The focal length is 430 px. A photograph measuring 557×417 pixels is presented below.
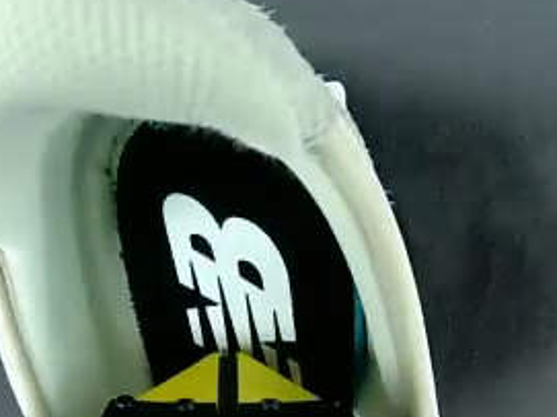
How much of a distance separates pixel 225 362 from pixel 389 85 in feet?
0.337

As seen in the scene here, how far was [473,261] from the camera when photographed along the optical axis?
15.2cm

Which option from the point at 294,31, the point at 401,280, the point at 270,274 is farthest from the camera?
the point at 294,31

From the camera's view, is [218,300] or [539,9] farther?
[539,9]

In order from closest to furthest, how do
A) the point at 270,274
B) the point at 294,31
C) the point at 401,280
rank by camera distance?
the point at 401,280, the point at 270,274, the point at 294,31

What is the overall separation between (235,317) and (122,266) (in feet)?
0.109

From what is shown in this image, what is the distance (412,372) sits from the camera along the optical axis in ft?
0.228

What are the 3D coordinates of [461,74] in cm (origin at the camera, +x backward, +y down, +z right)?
(-14.1, -4.7, 6.7)

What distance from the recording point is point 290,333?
0.100 metres

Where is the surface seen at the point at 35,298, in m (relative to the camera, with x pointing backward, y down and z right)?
(-0.068, 0.017, -0.044)

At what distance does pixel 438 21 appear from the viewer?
138 millimetres

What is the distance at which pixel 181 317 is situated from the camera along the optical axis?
10.6cm

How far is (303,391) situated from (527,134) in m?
0.126

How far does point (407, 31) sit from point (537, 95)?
59 mm

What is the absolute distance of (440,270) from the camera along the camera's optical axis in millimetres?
152

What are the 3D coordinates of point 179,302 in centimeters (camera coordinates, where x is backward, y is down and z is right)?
(-10.5, 2.4, -2.5)

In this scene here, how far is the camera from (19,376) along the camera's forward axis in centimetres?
6.5

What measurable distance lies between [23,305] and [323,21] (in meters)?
0.123

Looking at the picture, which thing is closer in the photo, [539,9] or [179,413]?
[179,413]

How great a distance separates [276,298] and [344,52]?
0.087 m

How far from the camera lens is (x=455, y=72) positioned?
0.462 feet

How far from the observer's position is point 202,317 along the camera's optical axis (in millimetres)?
104

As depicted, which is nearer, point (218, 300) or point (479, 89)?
point (218, 300)
